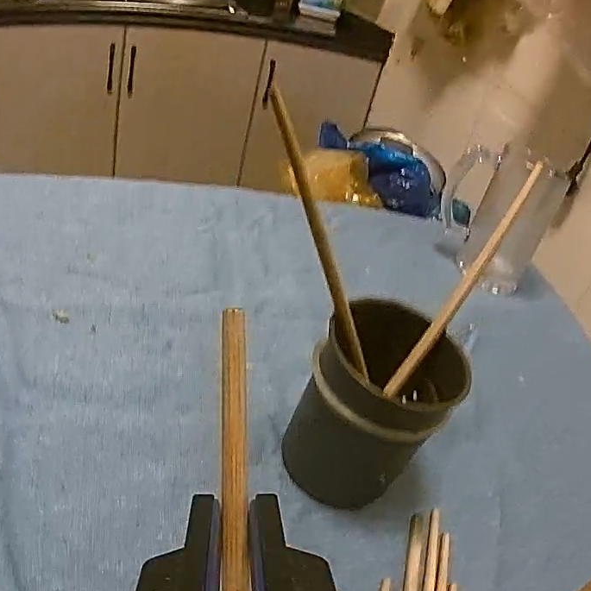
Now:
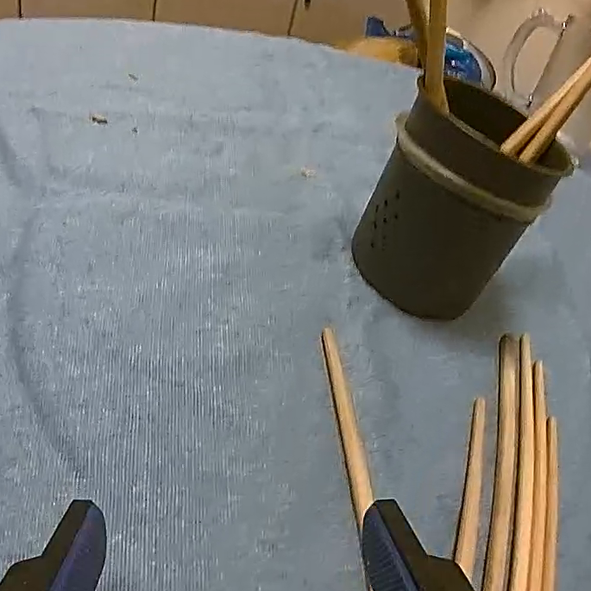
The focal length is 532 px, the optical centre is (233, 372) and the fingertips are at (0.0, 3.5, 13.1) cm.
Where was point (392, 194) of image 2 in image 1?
[310, 418]
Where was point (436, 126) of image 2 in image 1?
[340, 372]
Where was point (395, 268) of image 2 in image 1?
[315, 476]
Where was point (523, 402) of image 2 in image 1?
[426, 574]
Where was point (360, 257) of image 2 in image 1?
[288, 460]
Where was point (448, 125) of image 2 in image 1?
[347, 374]
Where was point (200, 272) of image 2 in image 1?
[153, 486]
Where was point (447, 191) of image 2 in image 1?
[349, 425]
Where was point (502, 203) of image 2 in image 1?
[394, 433]
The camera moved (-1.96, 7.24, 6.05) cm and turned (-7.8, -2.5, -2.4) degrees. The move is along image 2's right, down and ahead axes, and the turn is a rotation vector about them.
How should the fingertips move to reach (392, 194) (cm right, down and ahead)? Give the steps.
In image 1: (310, 418)
Lens distortion: too large to triangulate
Depth ≈ 22.8 cm
Right of the camera ≈ 7.4 cm
Down from the camera ≈ -8.2 cm
Offset = (right, down, depth) - fingertips = (7.4, -8.2, 22.8) - (0.0, 3.5, 13.1) = (7.4, -11.7, 9.7) cm
Between the fingers? no
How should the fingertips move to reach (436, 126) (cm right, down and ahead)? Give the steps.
In image 1: (340, 372)
Lens distortion: too large to triangulate
Depth ≈ 19.0 cm
Right of the camera ≈ 8.4 cm
Down from the camera ≈ -10.1 cm
Offset = (right, down, depth) - fingertips = (8.4, -10.1, 19.0) - (0.0, 3.5, 13.1) = (8.4, -13.6, 5.9) cm
Between the fingers? no
